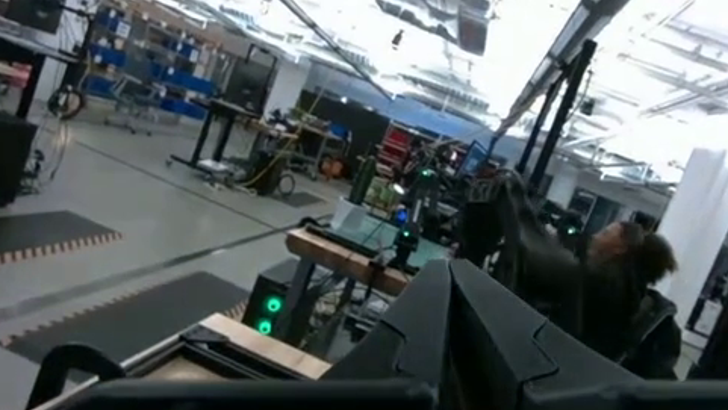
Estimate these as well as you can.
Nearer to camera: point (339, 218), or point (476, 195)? Point (476, 195)
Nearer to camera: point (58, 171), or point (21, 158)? Point (21, 158)
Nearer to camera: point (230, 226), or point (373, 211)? Point (373, 211)
